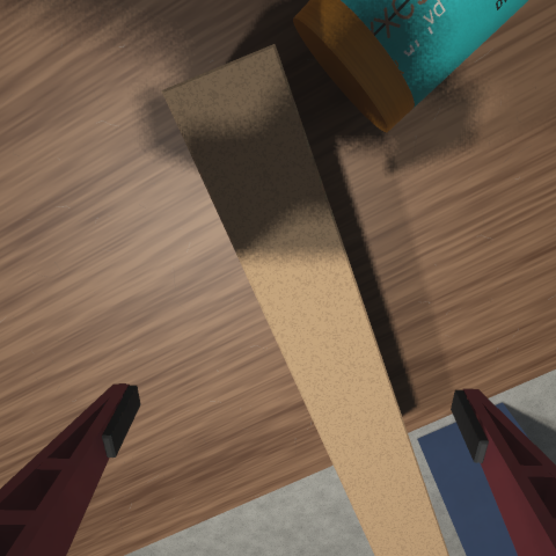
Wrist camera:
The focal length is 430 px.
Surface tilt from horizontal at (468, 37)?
43 deg.
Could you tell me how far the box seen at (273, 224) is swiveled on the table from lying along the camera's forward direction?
19 deg.
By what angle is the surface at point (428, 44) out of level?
20 deg.
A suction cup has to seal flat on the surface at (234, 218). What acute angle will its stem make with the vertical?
0 deg.
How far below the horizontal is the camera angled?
66 deg.
